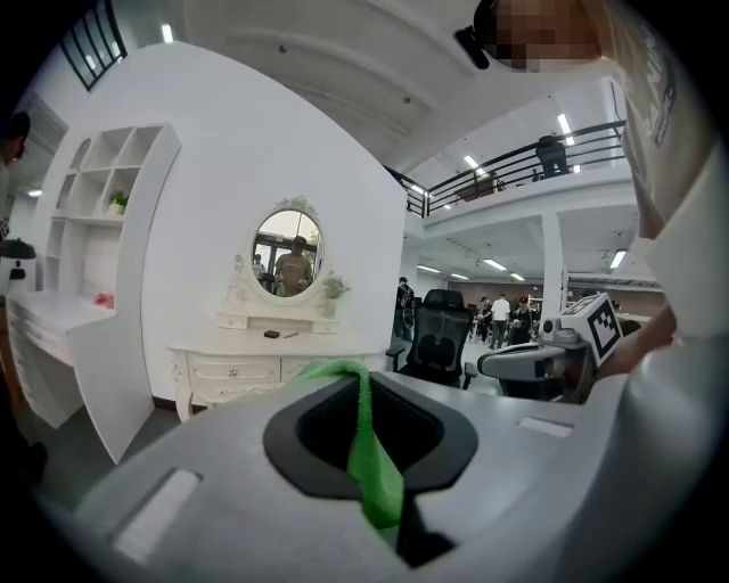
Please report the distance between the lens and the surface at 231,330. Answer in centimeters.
Estimated at 77 cm.
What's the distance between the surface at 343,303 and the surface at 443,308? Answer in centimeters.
The distance is about 93 cm.
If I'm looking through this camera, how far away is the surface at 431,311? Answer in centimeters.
Approximately 154 cm.
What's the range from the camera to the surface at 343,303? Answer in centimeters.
125 cm.
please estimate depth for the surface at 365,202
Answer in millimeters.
That's 1326 mm.
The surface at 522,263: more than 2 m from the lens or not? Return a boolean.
true
